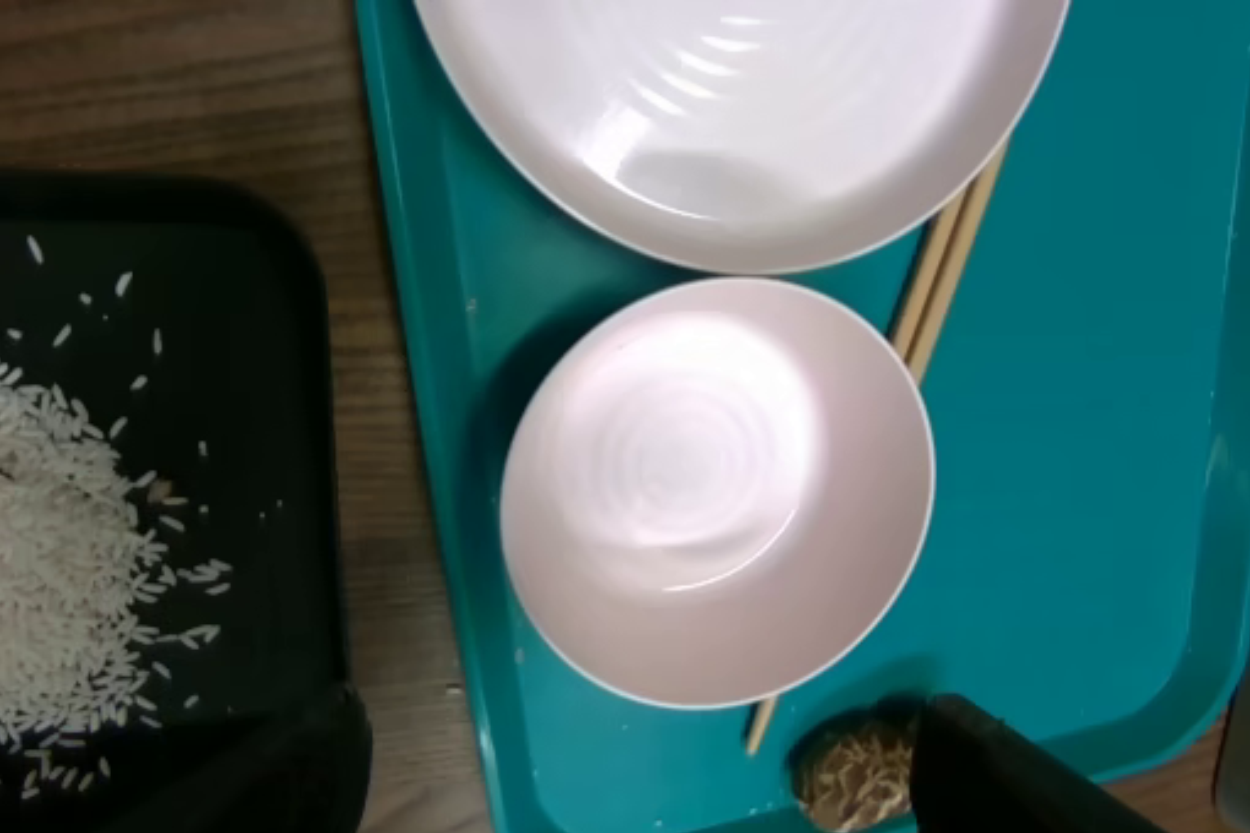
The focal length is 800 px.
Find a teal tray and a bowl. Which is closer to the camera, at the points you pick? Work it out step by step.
Teal tray: pixel (1069, 616), depth ≈ 31.0 cm
Bowl: pixel (721, 478), depth ≈ 25.0 cm
Depths: 25.0 < 31.0
Closer: bowl
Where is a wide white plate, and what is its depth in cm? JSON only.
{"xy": [748, 133], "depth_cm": 23.0}
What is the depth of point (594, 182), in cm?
21.9
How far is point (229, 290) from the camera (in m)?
0.212
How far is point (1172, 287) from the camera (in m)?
0.282
